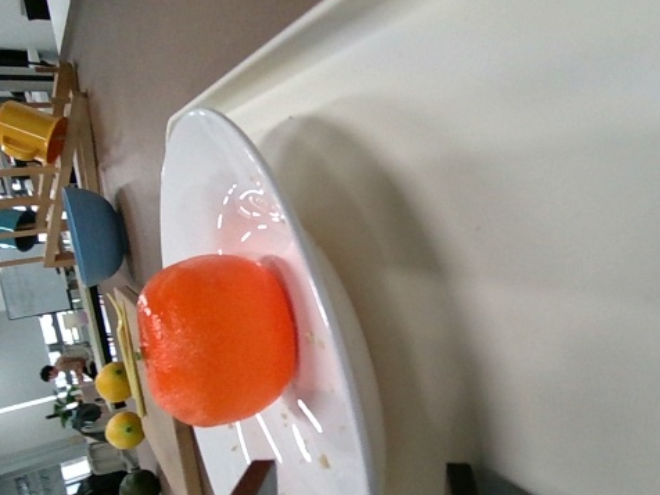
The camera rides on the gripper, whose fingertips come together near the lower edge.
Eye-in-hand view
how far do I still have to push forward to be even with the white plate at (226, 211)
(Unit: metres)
0.080 metres.
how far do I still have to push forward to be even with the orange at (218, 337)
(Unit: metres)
0.033 metres.
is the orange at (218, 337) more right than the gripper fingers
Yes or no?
No.
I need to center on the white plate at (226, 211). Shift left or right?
Left.
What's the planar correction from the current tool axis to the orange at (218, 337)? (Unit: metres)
0.053 metres left, 0.041 metres up.
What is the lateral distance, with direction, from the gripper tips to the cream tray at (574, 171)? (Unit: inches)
1.7 inches right.
